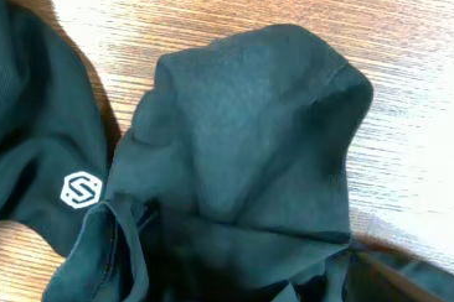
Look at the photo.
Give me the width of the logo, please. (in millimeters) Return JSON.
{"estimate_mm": 17}

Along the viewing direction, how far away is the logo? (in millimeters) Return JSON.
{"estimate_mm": 180}

